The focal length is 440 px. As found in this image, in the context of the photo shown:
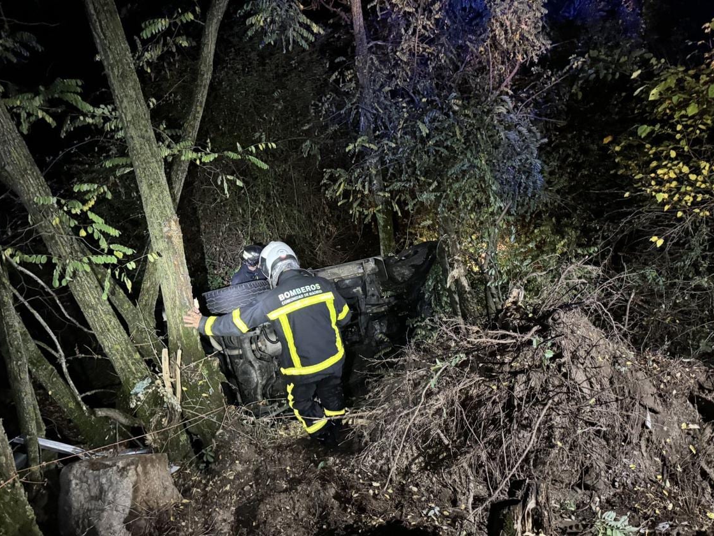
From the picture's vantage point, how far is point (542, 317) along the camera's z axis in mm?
3090

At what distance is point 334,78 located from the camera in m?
5.97

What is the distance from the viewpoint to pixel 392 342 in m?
5.26

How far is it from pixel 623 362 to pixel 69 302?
7326 mm

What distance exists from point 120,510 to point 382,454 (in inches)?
73.8

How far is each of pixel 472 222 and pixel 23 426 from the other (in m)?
5.11

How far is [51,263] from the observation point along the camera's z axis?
6.15m

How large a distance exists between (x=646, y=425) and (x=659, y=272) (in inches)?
104

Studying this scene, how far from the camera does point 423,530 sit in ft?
9.38

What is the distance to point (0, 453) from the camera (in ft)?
9.86

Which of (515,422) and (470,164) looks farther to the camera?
(470,164)

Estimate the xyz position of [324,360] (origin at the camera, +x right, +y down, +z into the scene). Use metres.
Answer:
(-0.28, 0.79, 3.79)

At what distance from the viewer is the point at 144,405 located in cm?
373

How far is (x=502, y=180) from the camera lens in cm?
543

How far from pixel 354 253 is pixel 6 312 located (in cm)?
583

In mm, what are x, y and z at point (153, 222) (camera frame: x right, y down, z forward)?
(-1598, -358, 3484)

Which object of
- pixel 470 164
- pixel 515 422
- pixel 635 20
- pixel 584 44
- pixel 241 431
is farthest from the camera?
pixel 635 20

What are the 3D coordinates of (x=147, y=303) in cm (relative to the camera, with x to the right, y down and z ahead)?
(-186, 31, 394)

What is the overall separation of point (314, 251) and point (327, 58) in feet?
10.4

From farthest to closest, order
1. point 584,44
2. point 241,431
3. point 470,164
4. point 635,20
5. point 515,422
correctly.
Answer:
point 635,20, point 584,44, point 470,164, point 241,431, point 515,422

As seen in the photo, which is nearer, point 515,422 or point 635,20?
point 515,422

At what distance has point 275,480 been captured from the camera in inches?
136
